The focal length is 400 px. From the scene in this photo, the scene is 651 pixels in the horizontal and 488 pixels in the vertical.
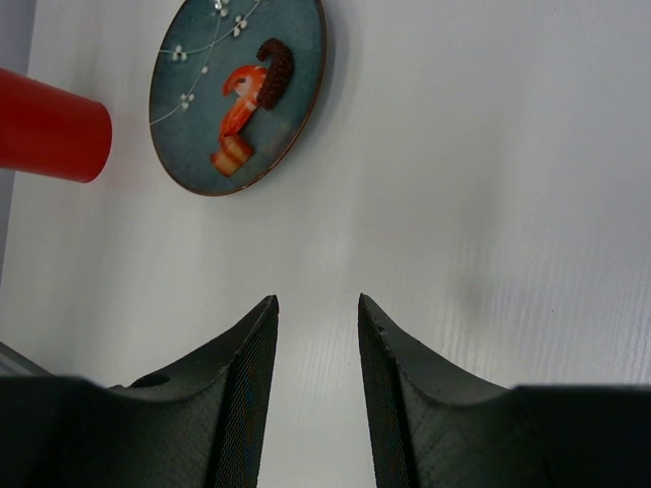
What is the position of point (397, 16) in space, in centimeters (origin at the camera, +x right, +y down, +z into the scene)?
(5.3, -17.1, 29.3)

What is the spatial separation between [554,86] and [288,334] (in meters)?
0.26

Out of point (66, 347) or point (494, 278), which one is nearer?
point (494, 278)

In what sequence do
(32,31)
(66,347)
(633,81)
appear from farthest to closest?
(32,31)
(66,347)
(633,81)

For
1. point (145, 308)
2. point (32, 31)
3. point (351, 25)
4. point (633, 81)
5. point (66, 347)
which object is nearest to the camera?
point (633, 81)

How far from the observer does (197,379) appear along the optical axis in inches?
2.86

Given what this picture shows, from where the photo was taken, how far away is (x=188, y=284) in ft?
1.30

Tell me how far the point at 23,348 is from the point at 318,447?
0.50 m

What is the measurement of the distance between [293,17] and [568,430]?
360 mm

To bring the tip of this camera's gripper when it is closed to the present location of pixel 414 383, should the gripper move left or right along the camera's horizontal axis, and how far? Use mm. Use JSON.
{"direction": "right", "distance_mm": 20}

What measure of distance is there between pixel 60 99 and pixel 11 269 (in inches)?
12.57

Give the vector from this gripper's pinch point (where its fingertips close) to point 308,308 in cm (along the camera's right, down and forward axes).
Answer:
(-1.0, 2.9, 17.2)

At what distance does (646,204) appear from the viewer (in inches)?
8.34

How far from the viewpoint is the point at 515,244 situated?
24.4cm

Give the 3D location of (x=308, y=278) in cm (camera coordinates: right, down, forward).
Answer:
(-1.3, 2.5, 32.2)

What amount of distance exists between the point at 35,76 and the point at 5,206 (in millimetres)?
212

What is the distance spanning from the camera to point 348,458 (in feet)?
0.97

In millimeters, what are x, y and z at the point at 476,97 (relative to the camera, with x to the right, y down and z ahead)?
(100, -99, 261)

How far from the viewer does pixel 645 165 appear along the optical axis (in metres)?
0.21

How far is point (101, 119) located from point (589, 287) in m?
0.52

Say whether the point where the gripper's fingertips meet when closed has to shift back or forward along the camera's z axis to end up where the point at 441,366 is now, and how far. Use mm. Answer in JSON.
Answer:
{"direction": "back", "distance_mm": 65}

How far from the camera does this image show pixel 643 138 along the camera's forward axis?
21.4cm

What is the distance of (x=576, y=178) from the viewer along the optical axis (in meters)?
0.23

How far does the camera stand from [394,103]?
291 mm

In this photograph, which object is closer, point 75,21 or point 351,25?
point 351,25

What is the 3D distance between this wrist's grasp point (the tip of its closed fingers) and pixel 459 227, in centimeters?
15.0

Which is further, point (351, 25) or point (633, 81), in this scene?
point (351, 25)
